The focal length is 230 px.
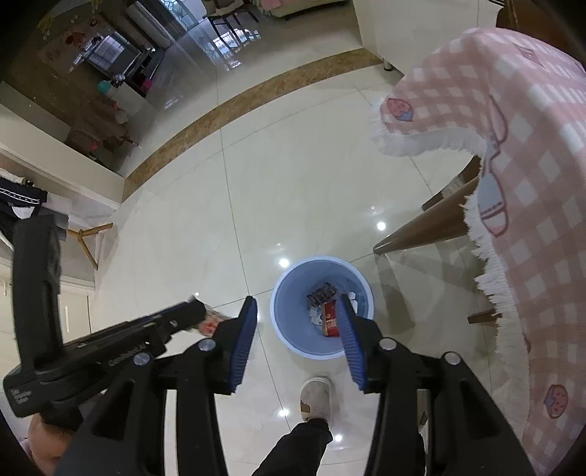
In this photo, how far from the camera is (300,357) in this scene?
72.2cm

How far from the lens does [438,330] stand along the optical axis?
1.972 feet

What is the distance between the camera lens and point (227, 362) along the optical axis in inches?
3.00

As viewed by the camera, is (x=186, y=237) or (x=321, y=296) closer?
(x=321, y=296)

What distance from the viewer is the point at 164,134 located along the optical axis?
141.6 cm

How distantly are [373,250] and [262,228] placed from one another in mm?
436

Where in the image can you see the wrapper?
(211, 324)

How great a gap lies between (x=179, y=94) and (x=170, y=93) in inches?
12.01

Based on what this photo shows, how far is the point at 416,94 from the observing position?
0.479 ft

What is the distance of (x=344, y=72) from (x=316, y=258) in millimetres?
1158

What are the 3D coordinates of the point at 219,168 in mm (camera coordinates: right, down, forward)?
(-391, -399, 1062)

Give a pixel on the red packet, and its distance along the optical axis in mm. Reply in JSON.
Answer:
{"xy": [330, 319], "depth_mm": 672}

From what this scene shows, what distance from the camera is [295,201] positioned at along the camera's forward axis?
34.42 inches

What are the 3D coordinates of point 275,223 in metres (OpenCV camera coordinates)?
(-0.081, -0.090, 0.878)

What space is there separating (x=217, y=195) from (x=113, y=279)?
1073 millimetres

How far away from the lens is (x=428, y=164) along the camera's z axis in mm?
738

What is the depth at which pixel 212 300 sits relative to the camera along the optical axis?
0.885m

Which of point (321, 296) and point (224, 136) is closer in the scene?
point (321, 296)

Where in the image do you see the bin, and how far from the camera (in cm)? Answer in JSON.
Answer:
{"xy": [286, 293], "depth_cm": 58.5}
